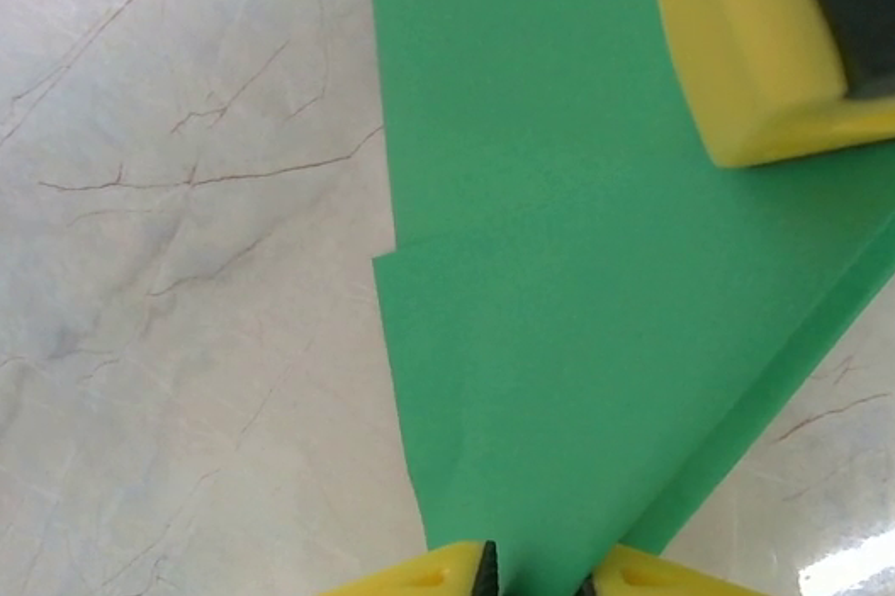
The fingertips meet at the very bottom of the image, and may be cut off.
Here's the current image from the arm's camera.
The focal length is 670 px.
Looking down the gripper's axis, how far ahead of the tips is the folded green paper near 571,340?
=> Approximately 0.022 metres.
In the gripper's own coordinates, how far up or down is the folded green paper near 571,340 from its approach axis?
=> 0.026 metres up.
